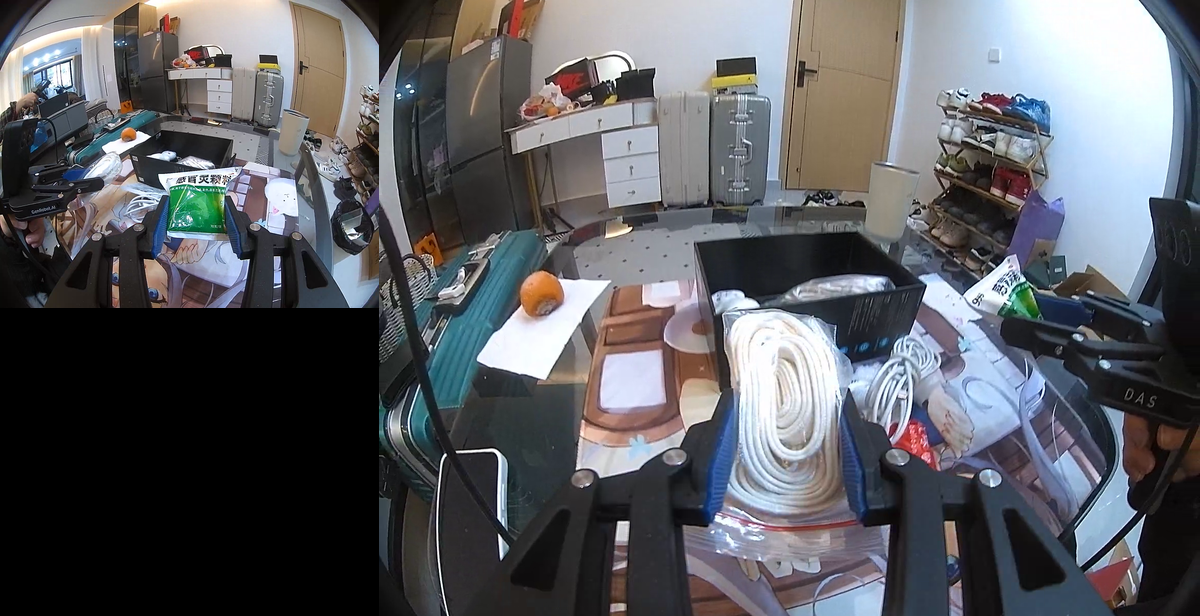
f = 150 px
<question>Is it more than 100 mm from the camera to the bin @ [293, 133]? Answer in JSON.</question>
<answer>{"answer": true}</answer>
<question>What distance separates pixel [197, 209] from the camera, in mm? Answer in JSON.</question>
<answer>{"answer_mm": 110}</answer>
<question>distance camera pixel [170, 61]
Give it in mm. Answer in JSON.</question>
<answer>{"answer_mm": 1876}</answer>
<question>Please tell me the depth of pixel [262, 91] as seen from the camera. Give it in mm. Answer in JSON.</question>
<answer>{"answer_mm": 1481}</answer>
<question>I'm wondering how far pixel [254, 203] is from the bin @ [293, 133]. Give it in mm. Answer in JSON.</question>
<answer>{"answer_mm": 240}</answer>
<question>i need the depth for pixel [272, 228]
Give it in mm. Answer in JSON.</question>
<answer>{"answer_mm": 199}</answer>
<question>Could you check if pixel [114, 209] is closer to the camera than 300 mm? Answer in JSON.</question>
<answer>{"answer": true}</answer>
